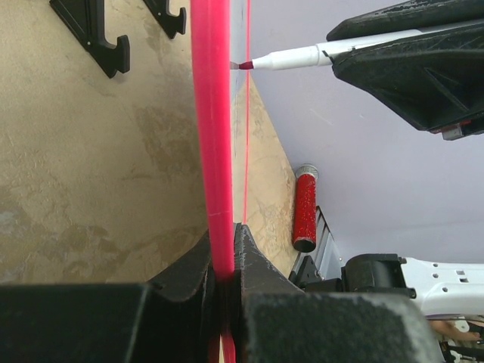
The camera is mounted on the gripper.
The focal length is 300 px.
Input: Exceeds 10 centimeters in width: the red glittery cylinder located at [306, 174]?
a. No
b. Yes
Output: a. No
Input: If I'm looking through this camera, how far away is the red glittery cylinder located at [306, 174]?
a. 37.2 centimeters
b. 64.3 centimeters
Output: b. 64.3 centimeters
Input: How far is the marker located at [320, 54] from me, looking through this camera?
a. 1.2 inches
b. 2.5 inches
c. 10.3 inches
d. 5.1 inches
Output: d. 5.1 inches
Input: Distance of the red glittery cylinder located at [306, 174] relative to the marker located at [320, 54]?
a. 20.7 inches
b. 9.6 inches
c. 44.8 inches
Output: a. 20.7 inches
